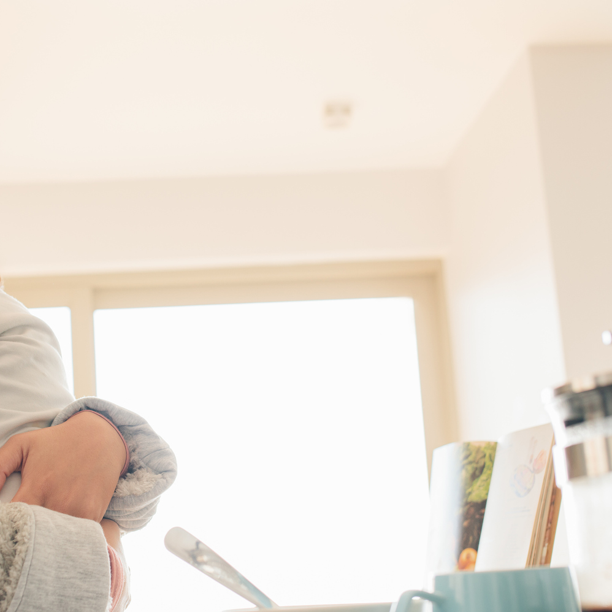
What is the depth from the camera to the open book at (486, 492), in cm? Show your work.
Edge pixels: (513, 432), (512, 569)
Actual size parallel to the image plane ≈ 14.9 cm
Size in pixels = √((513 - 512)² + (569 - 432)²) = 137 px
Focal length ≈ 860 px
Depth = focal length × actual size / size in pixels = 860 × 14.9 / 137 = 93.5 cm
